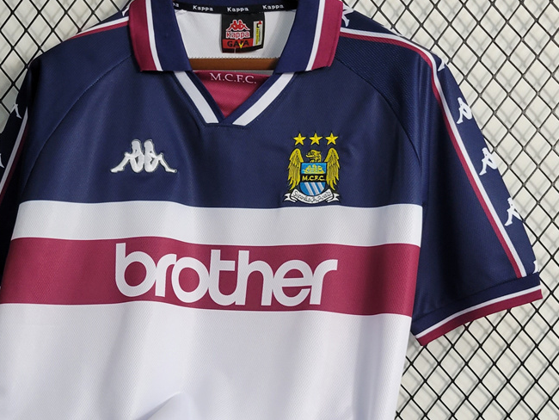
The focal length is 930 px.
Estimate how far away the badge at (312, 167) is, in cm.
98.0
